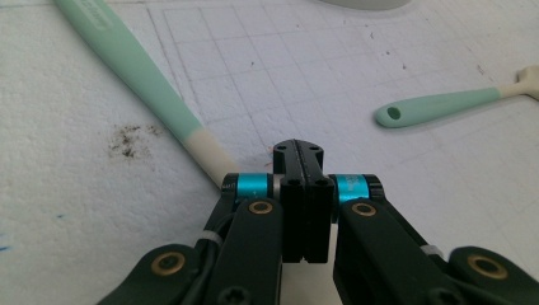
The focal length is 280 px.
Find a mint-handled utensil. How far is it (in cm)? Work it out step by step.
Position in the image: (98, 24)
Opposite edges: (137, 94), (161, 73)
Apparent size = sqrt((161 - 137)^2 + (94 - 73)^2) = 32 px
True size: about 1.4 cm
Distance from the camera = focal length * true size / apparent size = 280 * 1.4 / 32 = 12.2 cm
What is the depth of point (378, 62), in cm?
17.3
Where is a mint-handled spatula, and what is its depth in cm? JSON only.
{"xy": [412, 111], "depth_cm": 15.1}
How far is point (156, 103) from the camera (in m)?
0.11
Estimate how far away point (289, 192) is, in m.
0.07
